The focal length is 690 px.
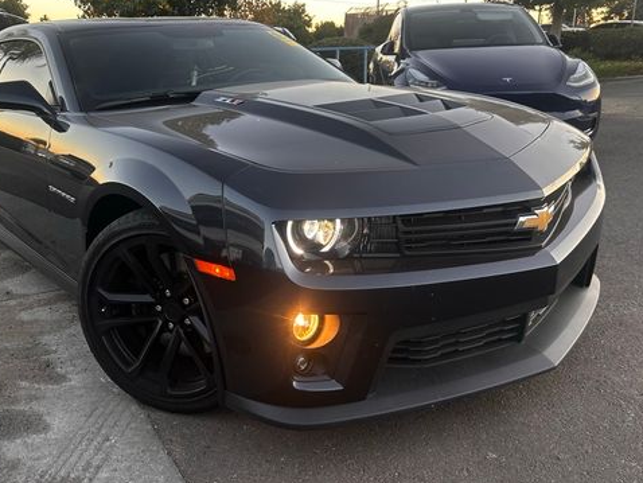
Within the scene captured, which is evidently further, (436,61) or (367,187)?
(436,61)

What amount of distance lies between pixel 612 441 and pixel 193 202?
1620 millimetres

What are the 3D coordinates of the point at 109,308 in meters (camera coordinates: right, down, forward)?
(-0.82, 0.26, 2.63)

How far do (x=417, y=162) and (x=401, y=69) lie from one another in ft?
15.1

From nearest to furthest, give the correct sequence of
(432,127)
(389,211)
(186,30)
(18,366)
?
(389,211)
(432,127)
(18,366)
(186,30)

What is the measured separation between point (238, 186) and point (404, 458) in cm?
106

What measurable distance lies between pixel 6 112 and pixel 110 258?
1.49 metres

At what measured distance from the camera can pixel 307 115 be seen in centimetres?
261

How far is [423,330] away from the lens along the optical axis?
2095 mm

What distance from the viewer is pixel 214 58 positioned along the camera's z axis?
3528mm

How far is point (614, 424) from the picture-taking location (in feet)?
8.19

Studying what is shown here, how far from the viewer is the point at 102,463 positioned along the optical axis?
7.58 ft

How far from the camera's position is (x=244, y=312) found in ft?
6.86

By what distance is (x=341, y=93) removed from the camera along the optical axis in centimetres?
312

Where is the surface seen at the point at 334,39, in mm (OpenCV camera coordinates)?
(379, -5996, 20238)

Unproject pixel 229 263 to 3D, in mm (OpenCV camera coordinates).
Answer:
(-281, 65, 2076)

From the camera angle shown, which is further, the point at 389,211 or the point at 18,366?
the point at 18,366

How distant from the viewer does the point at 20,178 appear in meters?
3.34

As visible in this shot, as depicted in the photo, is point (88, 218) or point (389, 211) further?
point (88, 218)

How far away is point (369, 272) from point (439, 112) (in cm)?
97

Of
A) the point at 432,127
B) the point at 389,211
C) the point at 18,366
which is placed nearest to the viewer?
the point at 389,211

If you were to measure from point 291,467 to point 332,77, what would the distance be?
2222mm

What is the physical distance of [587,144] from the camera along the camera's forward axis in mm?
2931
